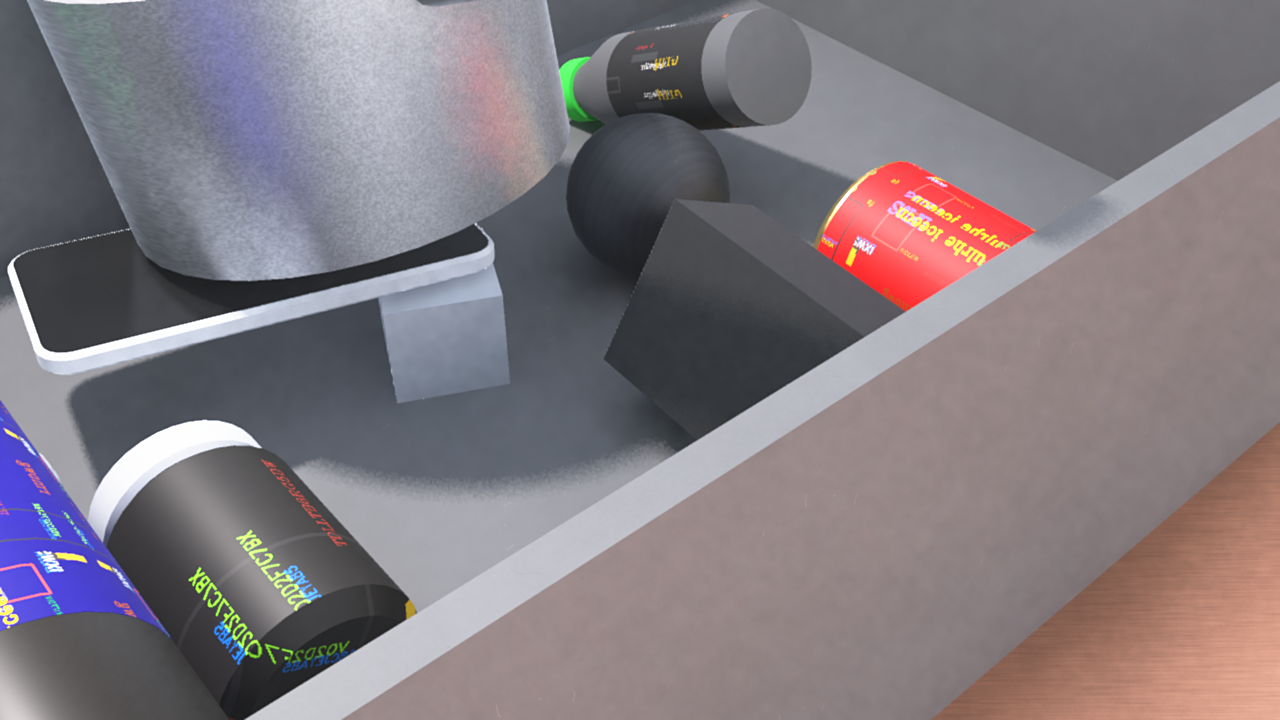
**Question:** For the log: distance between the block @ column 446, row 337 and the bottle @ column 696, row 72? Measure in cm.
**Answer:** Approx. 15.2cm.

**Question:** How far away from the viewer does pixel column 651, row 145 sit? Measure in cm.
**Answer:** Approx. 51.5cm.

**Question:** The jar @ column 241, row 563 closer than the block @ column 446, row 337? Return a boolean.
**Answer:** True

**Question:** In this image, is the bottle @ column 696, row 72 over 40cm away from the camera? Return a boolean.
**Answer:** True

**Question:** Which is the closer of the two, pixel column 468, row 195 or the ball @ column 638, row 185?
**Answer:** Pixel column 468, row 195.

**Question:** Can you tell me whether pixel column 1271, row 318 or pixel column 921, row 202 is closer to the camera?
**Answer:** Pixel column 1271, row 318.

